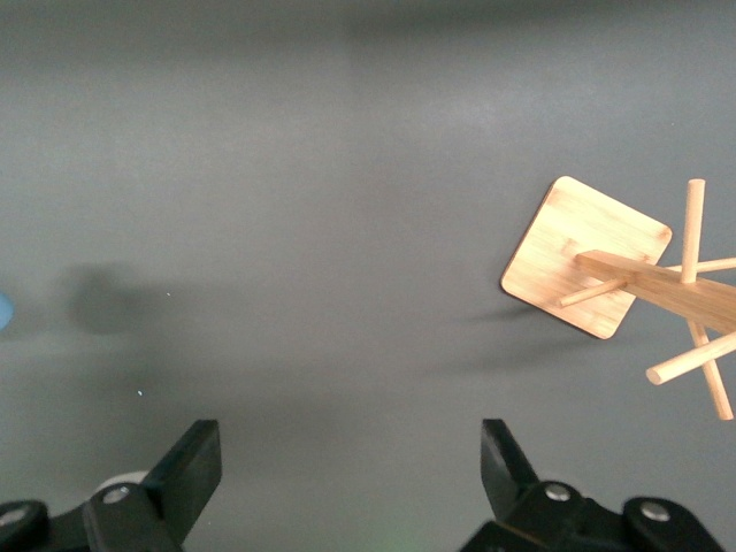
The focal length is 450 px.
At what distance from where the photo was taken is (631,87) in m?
0.535

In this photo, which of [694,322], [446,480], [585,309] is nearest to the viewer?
[694,322]

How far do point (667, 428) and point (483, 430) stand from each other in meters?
0.593

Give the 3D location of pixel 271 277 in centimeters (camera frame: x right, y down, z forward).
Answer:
(-13.4, 0.0, 60.4)

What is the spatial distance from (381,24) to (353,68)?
6.2 centimetres

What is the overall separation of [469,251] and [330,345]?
226 millimetres

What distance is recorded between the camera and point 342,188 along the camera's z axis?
0.579 metres

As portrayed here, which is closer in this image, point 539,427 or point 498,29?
point 498,29

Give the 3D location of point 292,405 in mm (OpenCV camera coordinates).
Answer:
(-111, 181, 630)

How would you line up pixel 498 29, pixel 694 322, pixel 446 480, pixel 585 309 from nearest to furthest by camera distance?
1. pixel 694 322
2. pixel 498 29
3. pixel 585 309
4. pixel 446 480

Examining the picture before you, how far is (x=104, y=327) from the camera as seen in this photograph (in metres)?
0.634

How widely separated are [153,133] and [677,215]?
26.93 inches

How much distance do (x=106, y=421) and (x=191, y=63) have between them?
1.718ft

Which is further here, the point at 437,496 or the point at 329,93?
the point at 437,496

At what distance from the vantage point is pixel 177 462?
12.4 centimetres

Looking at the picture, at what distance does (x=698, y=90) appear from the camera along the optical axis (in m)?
0.530

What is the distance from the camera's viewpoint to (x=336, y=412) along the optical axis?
0.626 m

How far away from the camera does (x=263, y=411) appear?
63.4cm

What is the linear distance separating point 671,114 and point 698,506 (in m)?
0.525

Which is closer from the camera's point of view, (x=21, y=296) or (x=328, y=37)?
(x=328, y=37)

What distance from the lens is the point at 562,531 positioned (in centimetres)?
9.2

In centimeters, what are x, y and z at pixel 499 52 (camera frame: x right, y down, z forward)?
(15.7, -27.6, 54.0)

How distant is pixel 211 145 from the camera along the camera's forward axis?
0.584m
